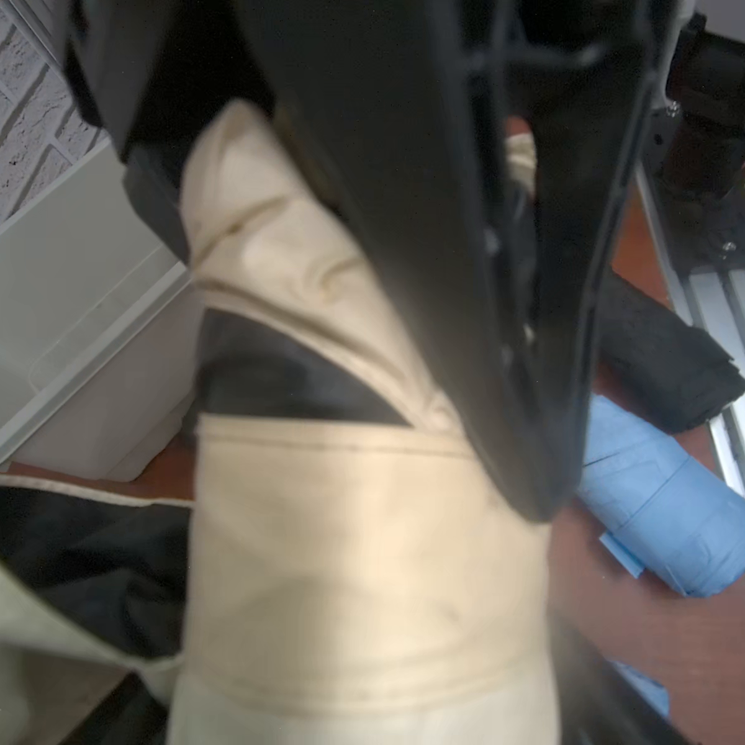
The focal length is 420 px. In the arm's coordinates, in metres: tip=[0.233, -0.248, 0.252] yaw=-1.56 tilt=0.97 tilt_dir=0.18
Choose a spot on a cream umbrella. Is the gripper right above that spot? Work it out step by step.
Cream umbrella: pixel (356, 580)
Spot straight below the gripper: (458, 618)
Error right in the picture ≈ 0.010 m (as if seen from straight overhead; perspective puts the point's pixel left of the landing spot)
Error up in the picture ≈ 0.005 m
Picture right, in the arm's axes = (cos(yaw), sin(yaw)) = (cos(-1.56), sin(-1.56)) = (0.011, -1.000)
Picture up, in the arm's axes = (-sin(yaw), cos(yaw)) = (1.000, 0.011)
Move = error right × picture right + error up × picture up = 0.010 × (0.011, -1.000) + 0.005 × (1.000, 0.011) = (0.005, -0.010) m
New position = tip + move = (0.233, -0.248) + (0.005, -0.010) = (0.238, -0.258) m
Length of the move = √(0.005² + (-0.010)²) = 0.011 m
Lined up (within 0.02 m)? 0.011 < 0.02, so yes
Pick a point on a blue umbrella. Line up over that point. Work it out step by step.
Blue umbrella: pixel (671, 503)
Spot straight below the gripper: (458, 618)
Error right in the picture ≈ 0.143 m
Error up in the picture ≈ 0.059 m
Picture right, in the arm's axes = (cos(yaw), sin(yaw)) = (cos(-1.56), sin(-1.56)) = (0.011, -1.000)
Picture up, in the arm's axes = (-sin(yaw), cos(yaw)) = (1.000, 0.011)
Move = error right × picture right + error up × picture up = 0.143 × (0.011, -1.000) + 0.059 × (1.000, 0.011) = (0.061, -0.142) m
New position = tip + move = (0.233, -0.248) + (0.061, -0.142) = (0.294, -0.390) m
Length of the move = √(0.061² + (-0.142)²) = 0.155 m
Lined up to begin with (within 0.02 m)? 0.155 ≥ 0.02, so no
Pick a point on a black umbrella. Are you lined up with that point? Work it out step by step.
Black umbrella: pixel (671, 361)
Spot straight below the gripper: (458, 618)
Error right in the picture ≈ 0.170 m
Error up in the picture ≈ 0.152 m
Picture right, in the arm's axes = (cos(yaw), sin(yaw)) = (cos(-1.56), sin(-1.56)) = (0.011, -1.000)
Picture up, in the arm's axes = (-sin(yaw), cos(yaw)) = (1.000, 0.011)
Move = error right × picture right + error up × picture up = 0.170 × (0.011, -1.000) + 0.152 × (1.000, 0.011) = (0.154, -0.168) m
New position = tip + move = (0.233, -0.248) + (0.154, -0.168) = (0.387, -0.416) m
Length of the move = √(0.154² + (-0.168)²) = 0.228 m
Lined up (within 0.02 m)? 0.228 ≥ 0.02, so no
